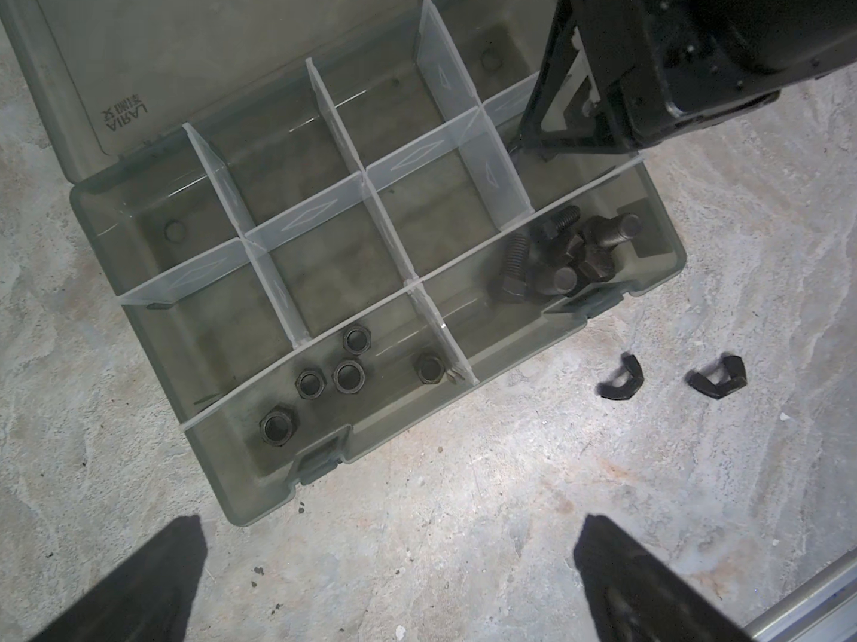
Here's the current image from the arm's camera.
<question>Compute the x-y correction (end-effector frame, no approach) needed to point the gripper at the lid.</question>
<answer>16.1 centimeters left, then 12.5 centimeters up.</answer>
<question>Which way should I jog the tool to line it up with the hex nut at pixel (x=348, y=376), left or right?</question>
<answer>Left.</answer>
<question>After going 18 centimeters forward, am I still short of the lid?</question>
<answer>Yes.</answer>
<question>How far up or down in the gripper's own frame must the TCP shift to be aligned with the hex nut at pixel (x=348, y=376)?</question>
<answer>7.2 centimeters down.</answer>
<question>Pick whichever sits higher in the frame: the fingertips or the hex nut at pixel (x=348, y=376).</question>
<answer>The hex nut at pixel (x=348, y=376).</answer>
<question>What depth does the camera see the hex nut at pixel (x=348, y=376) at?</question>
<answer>About 26.2 centimeters.</answer>
